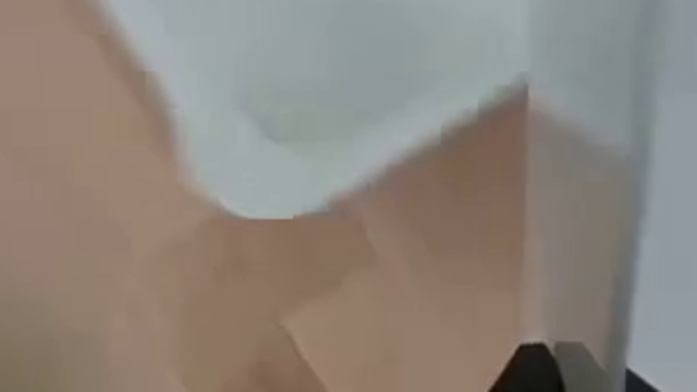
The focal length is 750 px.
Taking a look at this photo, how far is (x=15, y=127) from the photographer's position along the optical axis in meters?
0.287

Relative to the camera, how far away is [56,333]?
0.299 m

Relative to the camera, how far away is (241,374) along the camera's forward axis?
11.69 inches

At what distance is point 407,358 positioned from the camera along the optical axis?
291mm

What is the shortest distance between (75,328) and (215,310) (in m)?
0.053

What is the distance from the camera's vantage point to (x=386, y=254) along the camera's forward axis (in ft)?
0.933

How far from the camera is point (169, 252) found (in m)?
0.291

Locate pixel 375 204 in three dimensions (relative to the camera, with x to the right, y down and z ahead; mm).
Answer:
(11, 3, 281)

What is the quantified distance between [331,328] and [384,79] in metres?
0.096

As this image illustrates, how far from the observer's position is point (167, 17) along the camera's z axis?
10.87 inches

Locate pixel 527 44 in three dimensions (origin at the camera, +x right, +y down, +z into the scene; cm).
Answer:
(6.4, -5.4, 26.5)

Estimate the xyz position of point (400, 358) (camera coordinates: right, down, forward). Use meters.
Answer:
(0.021, 0.064, 0.291)

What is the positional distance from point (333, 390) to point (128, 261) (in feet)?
0.296

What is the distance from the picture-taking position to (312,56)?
0.274m

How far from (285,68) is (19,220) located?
111mm

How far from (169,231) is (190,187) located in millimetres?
18

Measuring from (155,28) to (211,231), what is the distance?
0.073m

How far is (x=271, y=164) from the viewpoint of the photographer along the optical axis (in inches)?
11.10
